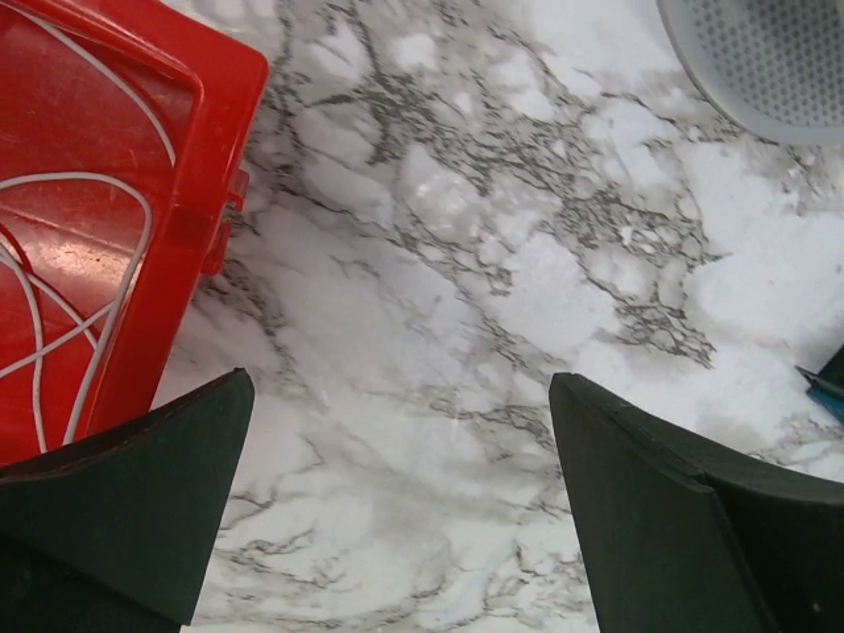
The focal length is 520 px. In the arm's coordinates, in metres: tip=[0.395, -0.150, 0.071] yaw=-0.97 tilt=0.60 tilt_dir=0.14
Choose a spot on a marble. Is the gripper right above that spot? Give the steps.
Marble: at (503, 198)
Where the gripper would land: (367, 325)
Offset right in the image ≈ 0.053 m
Offset up in the image ≈ 0.046 m
Image right, in the arm's axes = (cos(yaw), sin(yaw)) = (cos(-0.97), sin(-0.97)) = (0.565, -0.825)
Image up, in the arm's axes = (-sin(yaw), cos(yaw)) = (0.825, 0.565)
Move = offset right × image right + offset up × image up = 0.053 × (0.565, -0.825) + 0.046 × (0.825, 0.565) = (0.068, -0.018) m
New position = tip + move = (0.395, -0.150) + (0.068, -0.018) = (0.463, -0.168) m
Length of the move = √(0.068² + (-0.018)²) = 0.070 m
Lined up (within 0.02 m)? 0.070 ≥ 0.02, so no
